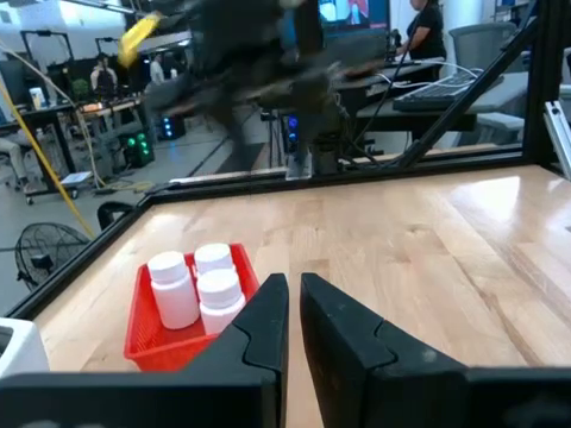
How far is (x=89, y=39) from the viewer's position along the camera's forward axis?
4357 millimetres

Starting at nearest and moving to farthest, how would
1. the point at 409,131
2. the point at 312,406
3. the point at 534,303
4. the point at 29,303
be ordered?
the point at 312,406 < the point at 534,303 < the point at 29,303 < the point at 409,131

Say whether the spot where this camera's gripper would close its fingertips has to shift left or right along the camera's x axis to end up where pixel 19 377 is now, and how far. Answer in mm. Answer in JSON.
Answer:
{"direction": "left", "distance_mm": 25}

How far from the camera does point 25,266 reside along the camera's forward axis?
1661 mm

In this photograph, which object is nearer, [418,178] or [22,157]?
[418,178]

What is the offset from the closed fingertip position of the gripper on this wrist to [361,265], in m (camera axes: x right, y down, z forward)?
(0.085, 0.040, 0.345)

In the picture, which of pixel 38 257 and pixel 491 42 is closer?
pixel 38 257

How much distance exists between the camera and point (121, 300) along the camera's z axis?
44.4cm

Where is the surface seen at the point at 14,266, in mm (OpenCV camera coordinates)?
(-1929, 377, 2571)

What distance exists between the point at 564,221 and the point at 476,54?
1.631m

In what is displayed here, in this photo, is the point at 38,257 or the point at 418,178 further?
the point at 38,257

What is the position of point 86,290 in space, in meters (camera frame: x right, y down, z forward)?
(-0.258, 0.099, 0.476)

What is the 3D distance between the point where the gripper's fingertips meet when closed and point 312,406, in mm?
208

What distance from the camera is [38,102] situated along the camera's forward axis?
377.4 centimetres

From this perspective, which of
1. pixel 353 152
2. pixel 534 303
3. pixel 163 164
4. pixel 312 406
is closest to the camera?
pixel 312 406

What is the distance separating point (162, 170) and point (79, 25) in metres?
2.177

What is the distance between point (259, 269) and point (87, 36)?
16.344 ft

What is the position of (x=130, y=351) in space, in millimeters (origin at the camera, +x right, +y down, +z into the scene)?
(-114, 101, 272)

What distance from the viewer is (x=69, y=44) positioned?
419.1 centimetres

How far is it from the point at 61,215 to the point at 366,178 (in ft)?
11.240

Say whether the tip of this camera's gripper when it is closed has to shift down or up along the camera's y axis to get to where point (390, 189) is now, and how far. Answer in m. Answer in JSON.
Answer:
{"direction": "up", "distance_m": 0.062}

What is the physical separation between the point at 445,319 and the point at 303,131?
0.211m

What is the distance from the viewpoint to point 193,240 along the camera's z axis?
58.0 centimetres

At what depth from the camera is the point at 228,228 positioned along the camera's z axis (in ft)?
1.992

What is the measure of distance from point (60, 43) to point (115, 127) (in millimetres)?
1173

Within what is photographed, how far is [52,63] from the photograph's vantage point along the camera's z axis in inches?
159.65

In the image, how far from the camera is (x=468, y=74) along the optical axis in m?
1.218
